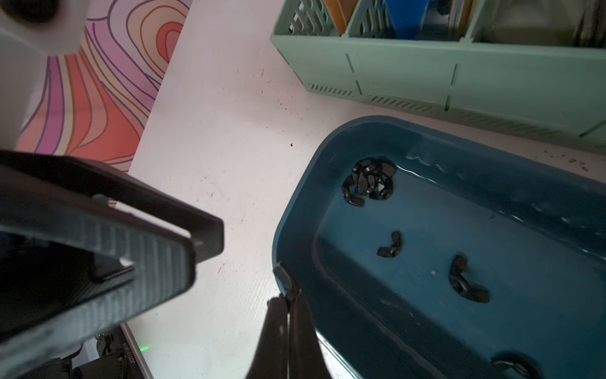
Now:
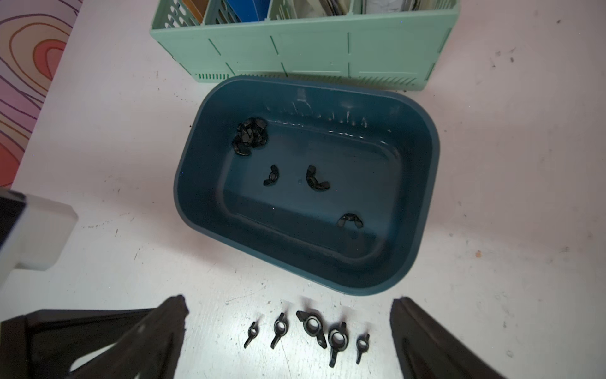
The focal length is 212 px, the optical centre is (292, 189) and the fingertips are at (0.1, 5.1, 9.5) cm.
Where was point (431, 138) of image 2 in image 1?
out of view
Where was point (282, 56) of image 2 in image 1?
[458, 89]
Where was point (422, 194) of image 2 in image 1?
out of view
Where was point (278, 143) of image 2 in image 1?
[409, 202]
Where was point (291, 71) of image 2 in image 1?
[459, 108]
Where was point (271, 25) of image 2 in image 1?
[468, 50]
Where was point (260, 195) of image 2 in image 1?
[370, 265]
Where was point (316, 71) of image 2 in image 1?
[507, 115]
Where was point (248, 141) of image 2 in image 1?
[366, 190]
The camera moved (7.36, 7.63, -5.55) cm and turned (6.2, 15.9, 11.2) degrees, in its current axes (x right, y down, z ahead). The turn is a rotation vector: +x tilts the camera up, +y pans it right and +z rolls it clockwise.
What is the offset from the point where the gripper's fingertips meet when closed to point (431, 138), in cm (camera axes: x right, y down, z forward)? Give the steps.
Match in image 1: out of view, so can't triangulate
Estimated depth ~ 17.0 cm
Right of the camera ~ 11.1 cm
Down from the camera ~ -3.8 cm
Offset = (right, down, depth) - fingertips = (11.1, -3.8, 17.0) - (0.1, 5.1, 9.5) = (11.0, -8.9, 7.5) cm
Would closing now pinch that exact spot? no
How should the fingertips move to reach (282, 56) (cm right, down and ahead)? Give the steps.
Match in image 1: (458, 89)
Lens distortion: small
Without the rotation = (458, 89) rotated by (-6.2, -15.9, -11.2) degrees = (358, 108)
Shift in x = 358 - 282 = 76 px
Pixels from centre = 358 - 292 = 66 px
Depth = (focal length * move right - pixels from centre * move ahead) / shift = (212 * 7.36 - 66 * (-5.55)) / 76 = (1560.32 - (-366.3)) / 76 = 1926.62 / 76 = 25.4 cm
Right of the camera ~ -1.2 cm
Down from the camera ~ -14.8 cm
Offset = (right, down, depth) - fingertips = (-1.2, -14.8, 25.4) - (0.1, 5.1, 9.5) = (-1.3, -19.9, 15.9) cm
Would closing now pinch that exact spot? no
